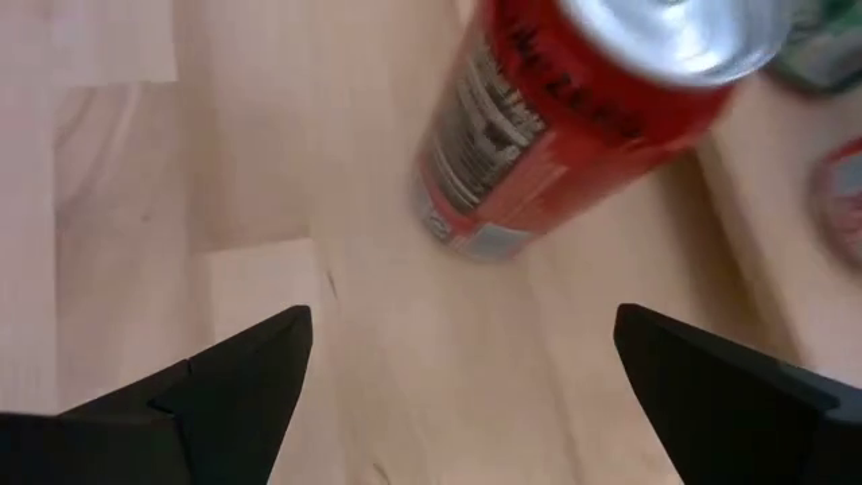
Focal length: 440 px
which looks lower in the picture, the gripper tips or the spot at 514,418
the spot at 514,418
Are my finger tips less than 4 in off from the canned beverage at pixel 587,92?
yes
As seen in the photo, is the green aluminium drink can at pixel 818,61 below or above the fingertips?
above
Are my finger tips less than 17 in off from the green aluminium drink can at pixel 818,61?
yes
